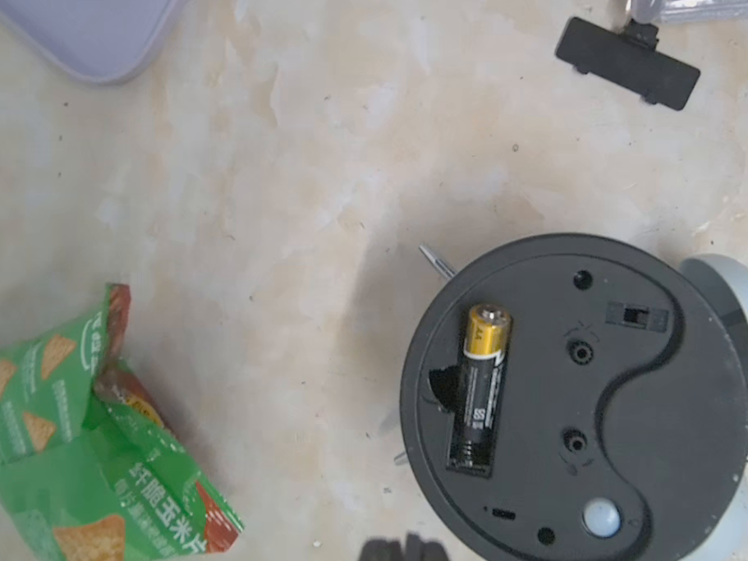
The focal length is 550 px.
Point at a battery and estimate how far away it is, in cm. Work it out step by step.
Location: (490, 324)
Opposite edges: (467, 473), (492, 304)
Apparent size = √((492 - 467)² + (473 - 304)²) = 171 px
Real size ≈ 5.6 cm
Depth = focal length × real size / apparent size = 550 × 5.6 / 171 = 18.0 cm
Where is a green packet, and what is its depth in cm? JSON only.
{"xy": [107, 494], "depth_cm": 21.5}
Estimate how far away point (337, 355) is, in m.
0.252
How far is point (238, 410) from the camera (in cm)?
26.3
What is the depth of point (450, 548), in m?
0.249
